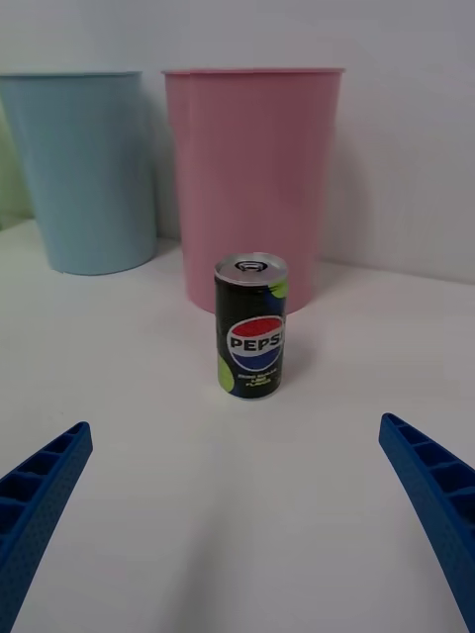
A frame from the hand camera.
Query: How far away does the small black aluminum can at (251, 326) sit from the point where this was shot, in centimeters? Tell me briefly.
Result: About 26.8 cm.
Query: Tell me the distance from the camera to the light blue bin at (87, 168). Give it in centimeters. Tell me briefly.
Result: Around 43.0 cm.
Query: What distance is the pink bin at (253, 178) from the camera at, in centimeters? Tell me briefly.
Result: About 33.3 cm.
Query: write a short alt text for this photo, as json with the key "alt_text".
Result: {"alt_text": "a small black pepsi can on a white surface in front of a pink bin and a light blue bin, with blue gripper fingers at the edges"}
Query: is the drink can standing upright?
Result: yes, the can is standing upright.
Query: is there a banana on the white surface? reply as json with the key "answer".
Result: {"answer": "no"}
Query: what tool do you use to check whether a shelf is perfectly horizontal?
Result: a spirit level
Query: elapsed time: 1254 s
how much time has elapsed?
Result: 1254 seconds
